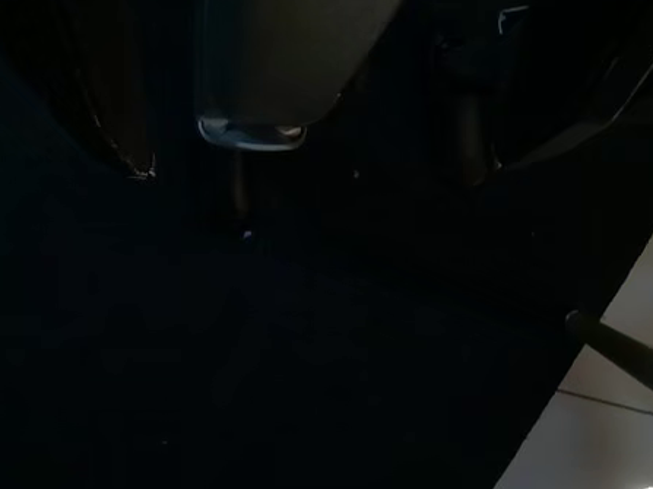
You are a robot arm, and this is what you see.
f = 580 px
**What distance is there between the point at (x=289, y=367) and the point at (x=155, y=466)?
[A] 17.2 cm
[B] 4.3 cm
[C] 10.9 cm
[D] 6.9 cm**
A

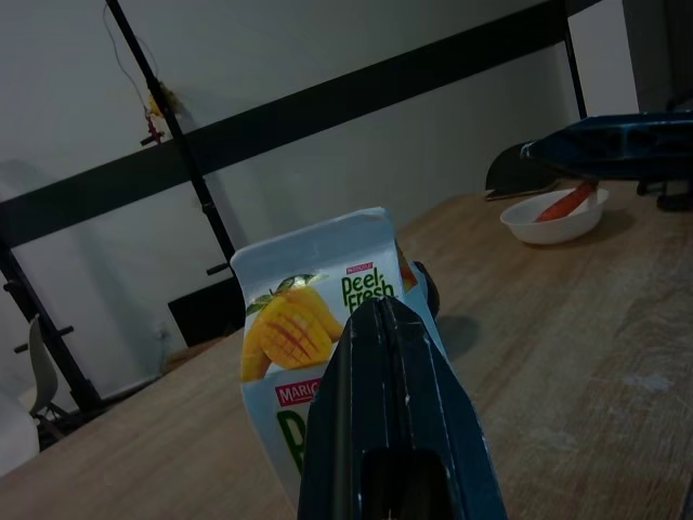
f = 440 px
**What distance is there between the point at (x=579, y=231) and the point at (x=671, y=483)?
[A] 19.2 cm
[B] 90.8 cm
[C] 197.8 cm
[D] 41.7 cm**
D

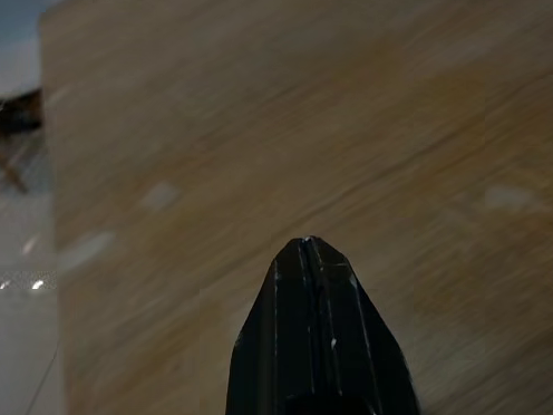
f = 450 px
**What distance is there between the point at (x=253, y=324) and the point at (x=249, y=175)?
[A] 24.0 cm
[B] 11.9 cm
[C] 8.4 cm
[D] 16.9 cm**
D

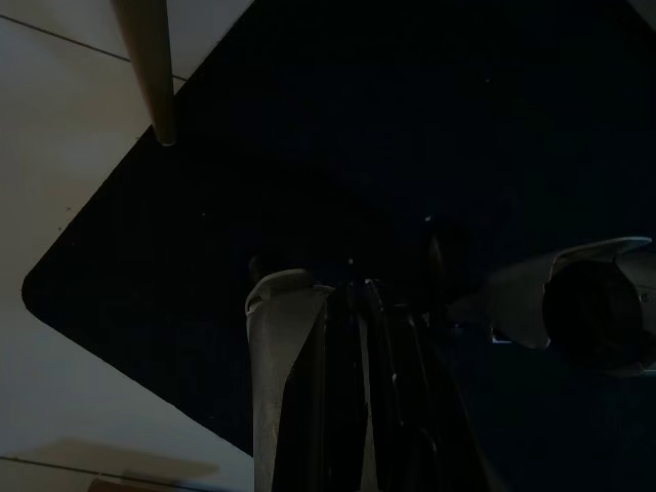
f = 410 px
**What distance is there between the point at (x=414, y=235) and the point at (x=262, y=49)?
[A] 9.9 cm
[B] 36.6 cm
[C] 5.1 cm
[D] 19.0 cm**
B

